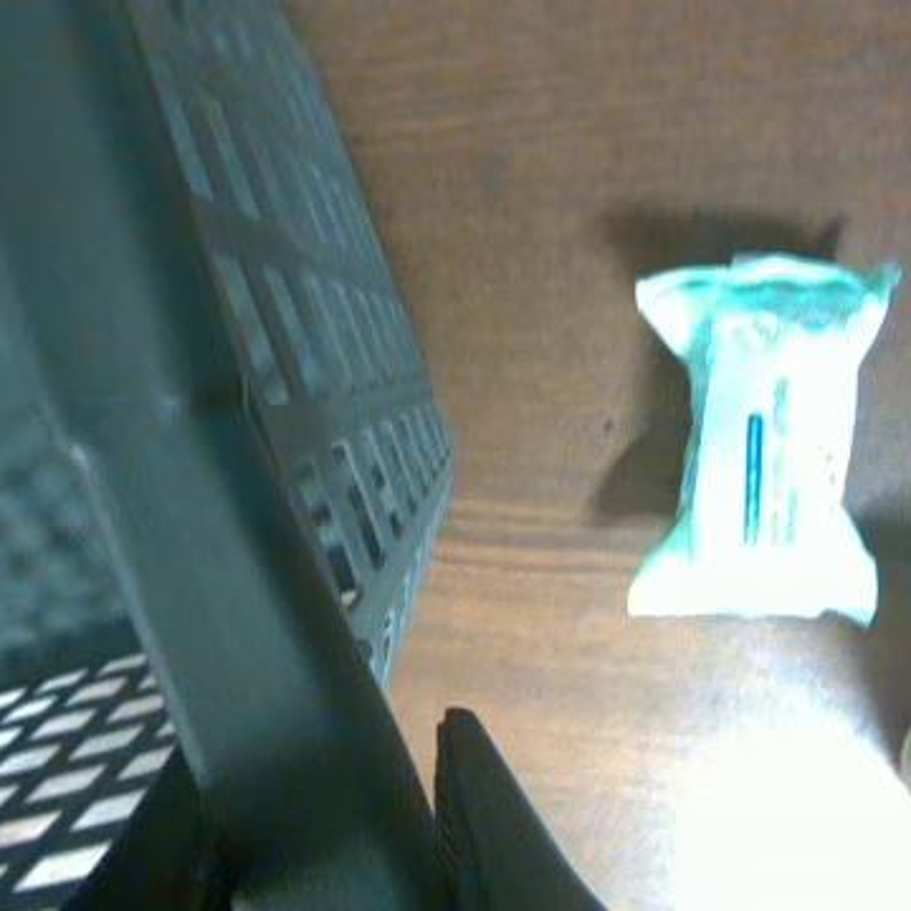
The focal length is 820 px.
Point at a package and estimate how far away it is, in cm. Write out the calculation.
Position in the image: (765, 320)
Edge pixels: (754, 616), (770, 257)
Size in the image = sqrt((770 - 754)^2 + (616 - 257)^2) = 359 px
Actual size: about 12.3 cm
Distance from the camera = focal length * actual size / size in the image = 820 * 12.3 / 359 = 28.1 cm
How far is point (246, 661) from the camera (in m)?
0.065
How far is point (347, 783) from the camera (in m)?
0.067
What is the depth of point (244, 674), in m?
0.066
